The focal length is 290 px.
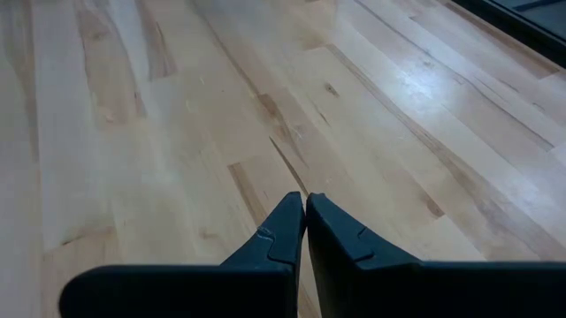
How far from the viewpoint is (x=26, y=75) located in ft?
0.950

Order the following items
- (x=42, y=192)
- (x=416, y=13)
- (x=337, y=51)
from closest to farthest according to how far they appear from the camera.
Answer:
(x=42, y=192) < (x=337, y=51) < (x=416, y=13)

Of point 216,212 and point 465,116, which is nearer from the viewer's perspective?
point 216,212

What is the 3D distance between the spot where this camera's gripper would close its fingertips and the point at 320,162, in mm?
137

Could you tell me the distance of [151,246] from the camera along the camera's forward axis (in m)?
0.196

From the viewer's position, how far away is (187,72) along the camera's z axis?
30.3cm

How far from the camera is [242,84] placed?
0.297m

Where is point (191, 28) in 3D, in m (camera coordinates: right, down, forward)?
(-0.111, -0.162, 0.352)

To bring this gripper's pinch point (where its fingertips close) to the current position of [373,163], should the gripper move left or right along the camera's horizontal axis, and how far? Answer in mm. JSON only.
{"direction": "right", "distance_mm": 69}

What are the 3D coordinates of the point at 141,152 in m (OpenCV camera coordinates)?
(-0.118, -0.006, 0.241)

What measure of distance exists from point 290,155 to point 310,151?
0.061ft

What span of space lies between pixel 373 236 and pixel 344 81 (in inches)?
10.32

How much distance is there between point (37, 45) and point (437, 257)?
17.64 inches

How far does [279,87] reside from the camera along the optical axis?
0.975ft

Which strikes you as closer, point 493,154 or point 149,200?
point 149,200

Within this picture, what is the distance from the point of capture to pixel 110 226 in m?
0.202

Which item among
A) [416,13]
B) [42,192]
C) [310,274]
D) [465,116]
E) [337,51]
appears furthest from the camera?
[416,13]

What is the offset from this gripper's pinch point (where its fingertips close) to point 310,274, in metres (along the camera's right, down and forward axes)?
(0.009, 0.059, 0.084)

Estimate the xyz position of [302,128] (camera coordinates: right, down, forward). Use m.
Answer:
(0.020, -0.029, 0.265)

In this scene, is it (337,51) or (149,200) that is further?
(337,51)

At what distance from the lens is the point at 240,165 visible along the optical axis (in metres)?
0.238

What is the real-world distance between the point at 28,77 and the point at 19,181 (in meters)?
0.133

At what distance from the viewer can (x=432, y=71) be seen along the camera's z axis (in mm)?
325

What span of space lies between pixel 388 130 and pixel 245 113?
136 mm

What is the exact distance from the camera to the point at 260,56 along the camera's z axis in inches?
12.82

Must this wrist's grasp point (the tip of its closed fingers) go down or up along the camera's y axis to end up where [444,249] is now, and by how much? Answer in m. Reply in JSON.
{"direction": "down", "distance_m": 0.046}

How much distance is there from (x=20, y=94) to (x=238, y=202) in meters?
0.244
